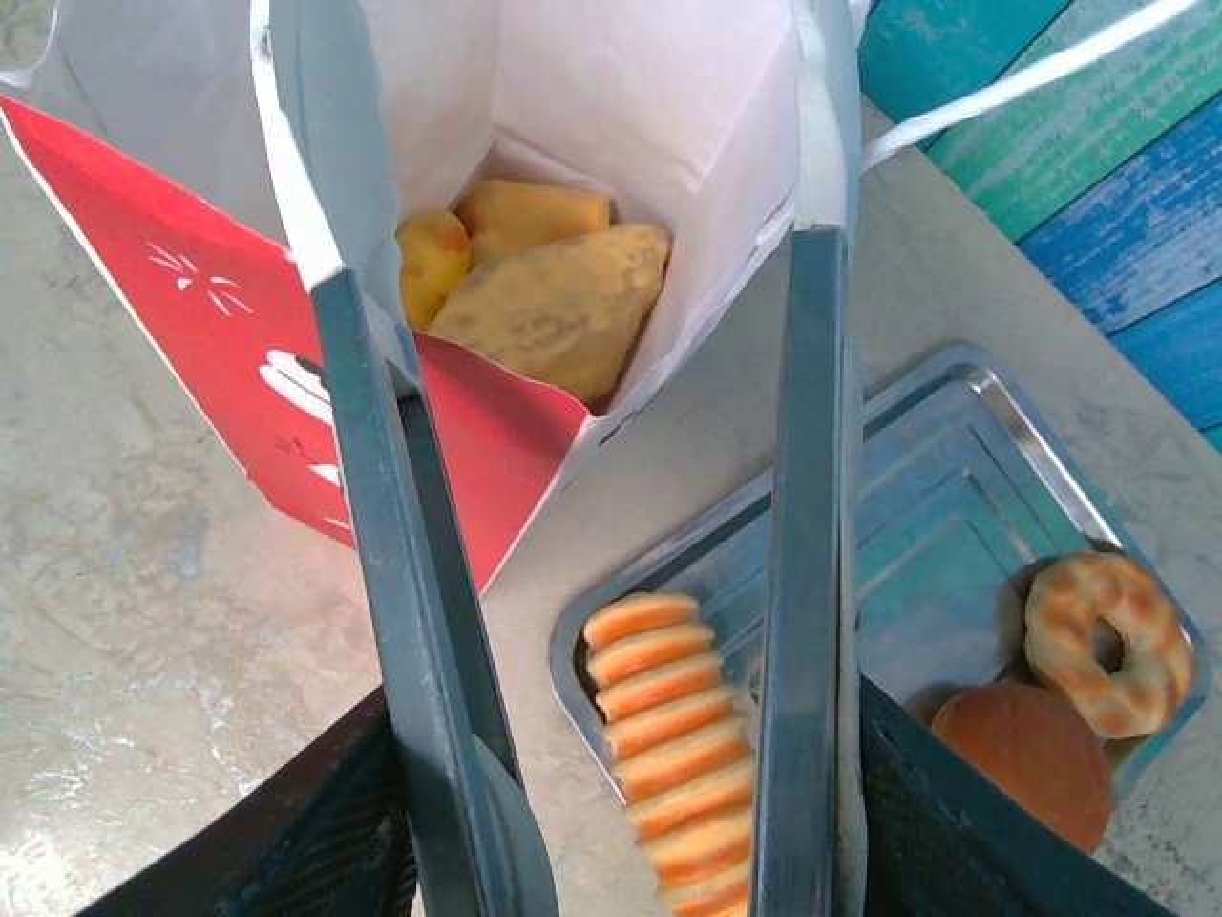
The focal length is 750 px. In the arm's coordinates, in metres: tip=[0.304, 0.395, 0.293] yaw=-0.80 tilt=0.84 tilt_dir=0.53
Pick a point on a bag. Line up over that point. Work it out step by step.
Bag: at (631, 115)
Going straight down, the gripper lands at: (475, 707)
Error right in the image ~ 0.045 m
Error up in the image ~ 0.245 m
Image right, in the arm's axes = (cos(yaw), sin(yaw)) = (cos(-0.80), sin(-0.80)) = (0.697, -0.717)
Image up, in the arm's axes = (-sin(yaw), cos(yaw)) = (0.717, 0.697)
Move = error right * image right + error up * image up = 0.045 * (0.697, -0.717) + 0.245 * (0.717, 0.697) = (0.207, 0.138) m
Goal = tip + move = (0.304, 0.395) + (0.207, 0.138) = (0.511, 0.533) m
Distance to move = sqrt(0.207**2 + 0.138**2) = 0.249 m
Lined up before the move (within 0.02 m)? 0.249 >= 0.02, so no
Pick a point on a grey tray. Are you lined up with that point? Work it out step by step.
Grey tray: at (955, 497)
Going straight down, the gripper lands at: (475, 707)
Error right in the image ~ 0.282 m
Error up in the image ~ 0.121 m
Image right, in the arm's axes = (cos(yaw), sin(yaw)) = (cos(-0.80), sin(-0.80)) = (0.697, -0.717)
Image up, in the arm's axes = (-sin(yaw), cos(yaw)) = (0.717, 0.697)
Move = error right * image right + error up * image up = 0.282 * (0.697, -0.717) + 0.121 * (0.717, 0.697) = (0.283, -0.118) m
Goal = tip + move = (0.304, 0.395) + (0.283, -0.118) = (0.587, 0.277) m
Distance to move = sqrt(0.283**2 + (-0.118)**2) = 0.307 m
Lined up (within 0.02 m)? 0.307 >= 0.02, so no
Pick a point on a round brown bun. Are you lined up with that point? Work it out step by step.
Round brown bun: at (1032, 765)
Going straight down, the gripper lands at: (475, 707)
Error right in the image ~ 0.266 m
Error up in the image ~ -0.028 m
Image right, in the arm's axes = (cos(yaw), sin(yaw)) = (cos(-0.80), sin(-0.80)) = (0.697, -0.717)
Image up, in the arm's axes = (-sin(yaw), cos(yaw)) = (0.717, 0.697)
Move = error right * image right + error up * image up = 0.266 * (0.697, -0.717) + (-0.028) * (0.717, 0.697) = (0.165, -0.210) m
Goal = tip + move = (0.304, 0.395) + (0.165, -0.210) = (0.469, 0.185) m
Distance to move = sqrt(0.165**2 + (-0.210)**2) = 0.267 m
Lined up (within 0.02 m)? 0.267 >= 0.02, so no
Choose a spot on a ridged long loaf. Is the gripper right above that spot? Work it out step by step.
Ridged long loaf: at (669, 746)
Going straight down, the gripper lands at: (475, 707)
Error right in the image ~ 0.081 m
Error up in the image ~ -0.016 m
Image right, in the arm's axes = (cos(yaw), sin(yaw)) = (cos(-0.80), sin(-0.80)) = (0.697, -0.717)
Image up, in the arm's axes = (-sin(yaw), cos(yaw)) = (0.717, 0.697)
Move = error right * image right + error up * image up = 0.081 * (0.697, -0.717) + (-0.016) * (0.717, 0.697) = (0.045, -0.069) m
Goal = tip + move = (0.304, 0.395) + (0.045, -0.069) = (0.349, 0.326) m
Distance to move = sqrt(0.045**2 + (-0.069)**2) = 0.082 m
Lined up (within 0.02 m)? 0.082 >= 0.02, so no
